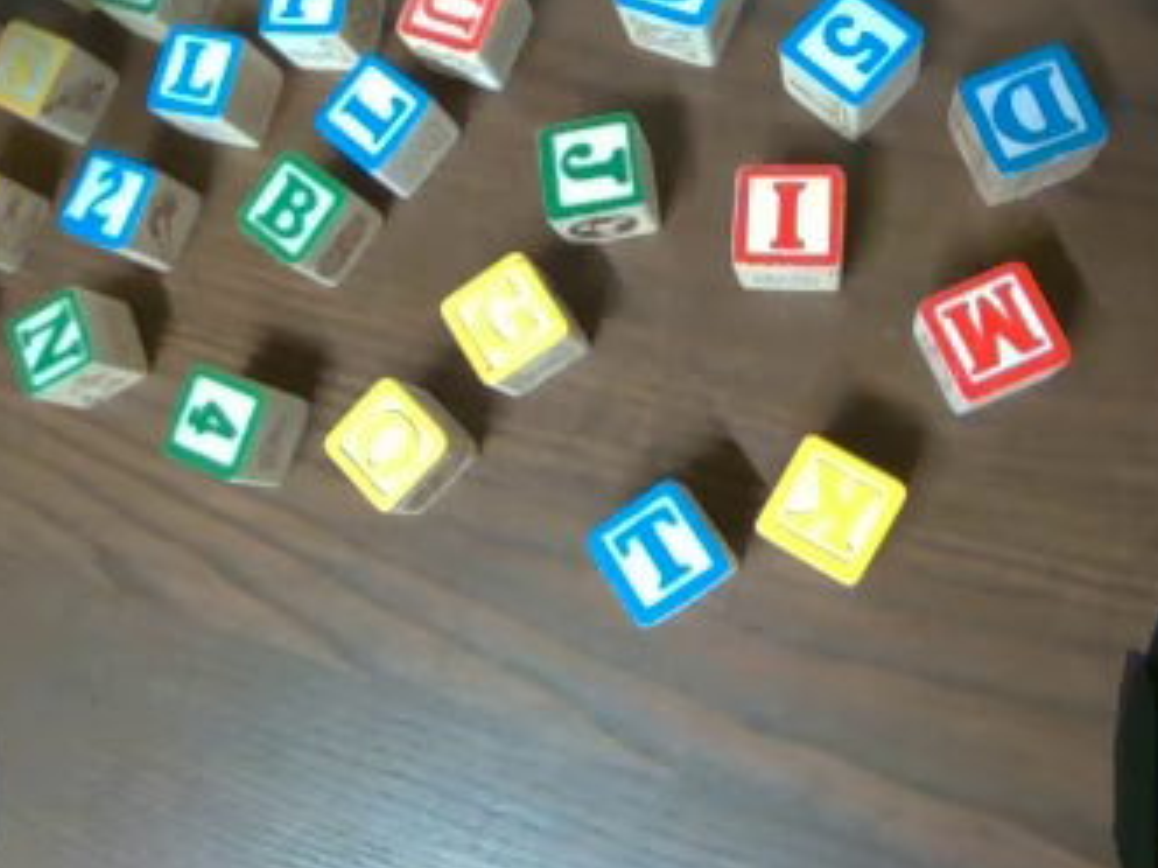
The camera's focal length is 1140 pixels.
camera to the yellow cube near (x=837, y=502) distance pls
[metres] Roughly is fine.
0.30 metres

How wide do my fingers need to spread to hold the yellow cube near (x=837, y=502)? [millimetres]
29 millimetres

